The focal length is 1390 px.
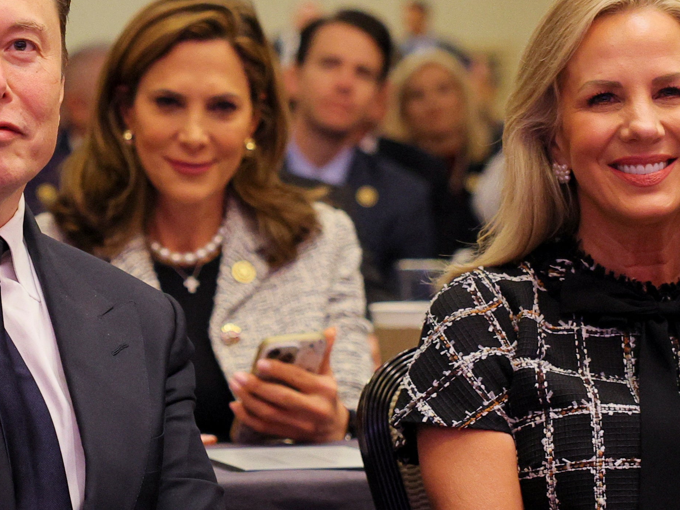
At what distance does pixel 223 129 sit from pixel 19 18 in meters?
1.49

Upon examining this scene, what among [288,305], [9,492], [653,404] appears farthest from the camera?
[288,305]

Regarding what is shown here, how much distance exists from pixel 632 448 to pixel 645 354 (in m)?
0.14

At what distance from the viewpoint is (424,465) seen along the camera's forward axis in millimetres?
1930

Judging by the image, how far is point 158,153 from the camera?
3.15 metres

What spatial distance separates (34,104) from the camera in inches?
66.8

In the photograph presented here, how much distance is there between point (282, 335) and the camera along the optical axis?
108 inches

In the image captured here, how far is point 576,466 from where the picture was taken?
74.9 inches

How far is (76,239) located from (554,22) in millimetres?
1384

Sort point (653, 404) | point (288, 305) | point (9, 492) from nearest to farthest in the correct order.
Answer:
point (9, 492)
point (653, 404)
point (288, 305)

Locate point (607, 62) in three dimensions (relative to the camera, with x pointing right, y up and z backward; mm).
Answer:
(390, 280, -2045)

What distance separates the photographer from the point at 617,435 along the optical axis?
1.92 m

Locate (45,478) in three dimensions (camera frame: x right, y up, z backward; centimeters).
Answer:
(-35, -26, -161)

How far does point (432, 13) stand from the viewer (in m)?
12.5

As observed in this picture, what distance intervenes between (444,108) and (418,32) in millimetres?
5462

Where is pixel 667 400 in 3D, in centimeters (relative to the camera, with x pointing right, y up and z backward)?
(45, -20, -194)

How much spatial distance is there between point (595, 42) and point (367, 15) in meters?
3.84

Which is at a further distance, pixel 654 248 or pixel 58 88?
pixel 654 248

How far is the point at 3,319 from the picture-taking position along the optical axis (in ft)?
5.48

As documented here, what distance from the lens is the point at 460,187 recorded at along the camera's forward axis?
686 centimetres

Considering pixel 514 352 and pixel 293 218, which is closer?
pixel 514 352

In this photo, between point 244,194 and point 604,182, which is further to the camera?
point 244,194

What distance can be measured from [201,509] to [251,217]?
5.02 feet
